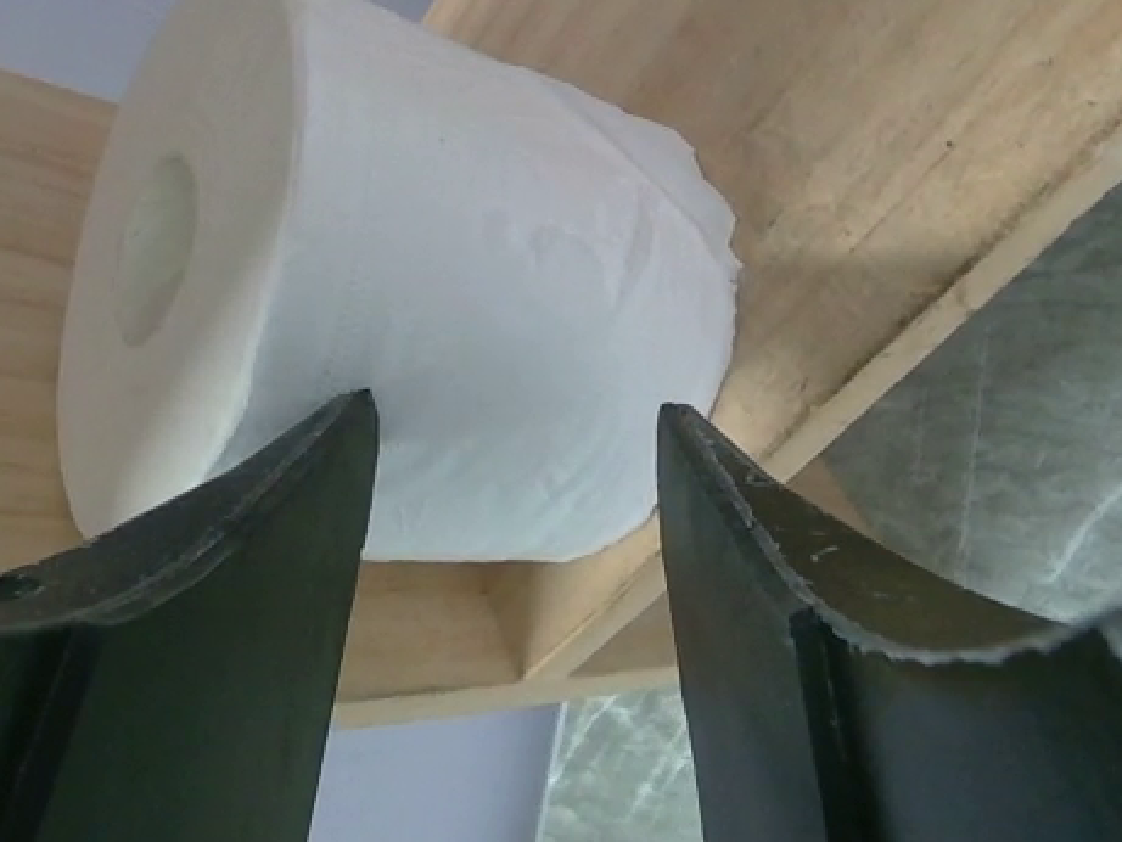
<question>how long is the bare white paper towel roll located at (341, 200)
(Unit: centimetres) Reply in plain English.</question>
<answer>I make the bare white paper towel roll located at (341, 200) about 13.9 cm.</answer>
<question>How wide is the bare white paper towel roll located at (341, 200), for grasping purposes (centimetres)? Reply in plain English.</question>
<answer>It measures about 9.7 cm.</answer>
